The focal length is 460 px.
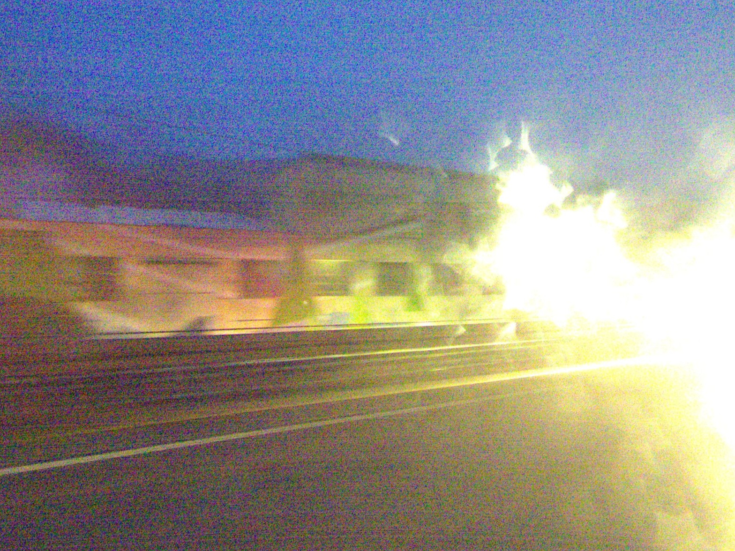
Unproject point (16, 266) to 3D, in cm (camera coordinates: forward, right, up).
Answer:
(2661, -1950, 48)

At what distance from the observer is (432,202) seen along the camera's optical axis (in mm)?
37415

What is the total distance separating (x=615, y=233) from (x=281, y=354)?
2270 inches

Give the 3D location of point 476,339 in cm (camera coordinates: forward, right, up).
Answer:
(751, 181, -102)

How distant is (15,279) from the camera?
87.3 feet

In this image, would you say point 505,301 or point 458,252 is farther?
point 505,301

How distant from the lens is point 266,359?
5.66 metres

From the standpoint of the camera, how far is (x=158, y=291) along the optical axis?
2955 cm

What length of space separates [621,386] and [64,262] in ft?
98.4

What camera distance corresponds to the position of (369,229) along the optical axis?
35.3 meters

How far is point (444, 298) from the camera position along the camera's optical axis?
1509 inches

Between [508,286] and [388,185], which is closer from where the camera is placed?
[388,185]

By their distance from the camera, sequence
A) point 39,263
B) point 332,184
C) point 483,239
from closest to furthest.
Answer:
point 39,263 < point 332,184 < point 483,239

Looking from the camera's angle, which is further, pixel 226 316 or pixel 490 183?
pixel 490 183

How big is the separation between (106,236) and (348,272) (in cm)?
1565

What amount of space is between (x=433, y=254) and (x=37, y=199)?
2804 inches

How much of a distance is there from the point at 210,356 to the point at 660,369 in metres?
7.12

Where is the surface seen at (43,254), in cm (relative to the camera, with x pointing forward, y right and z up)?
(2713, -1841, 114)

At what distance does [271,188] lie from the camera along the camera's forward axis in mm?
39266

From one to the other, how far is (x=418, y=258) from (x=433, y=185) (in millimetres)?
5865

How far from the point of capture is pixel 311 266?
3371 centimetres

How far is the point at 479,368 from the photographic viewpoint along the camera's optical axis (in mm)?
7370

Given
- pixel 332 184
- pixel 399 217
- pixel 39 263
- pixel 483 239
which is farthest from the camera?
pixel 483 239
